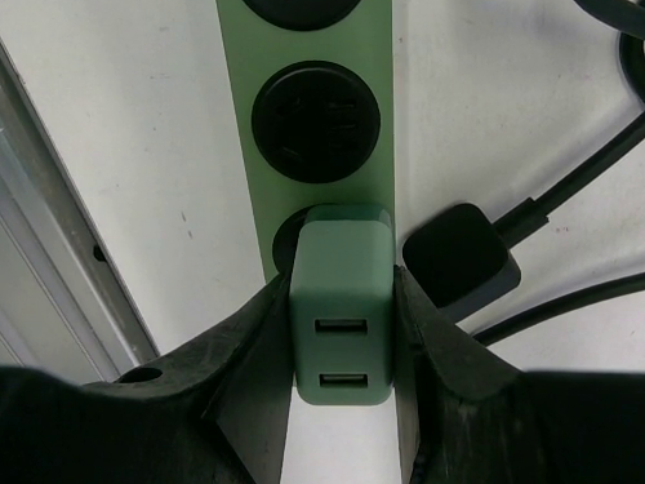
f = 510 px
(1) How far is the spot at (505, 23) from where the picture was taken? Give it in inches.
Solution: 6.2 inches.
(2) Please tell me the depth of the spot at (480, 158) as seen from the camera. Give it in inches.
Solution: 7.2 inches.
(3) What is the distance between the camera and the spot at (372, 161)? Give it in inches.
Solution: 6.0 inches.
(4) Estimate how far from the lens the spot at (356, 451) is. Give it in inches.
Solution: 11.0 inches.
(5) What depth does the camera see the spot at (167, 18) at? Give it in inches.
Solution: 6.1 inches.
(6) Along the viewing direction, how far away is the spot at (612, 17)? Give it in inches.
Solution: 4.6 inches.
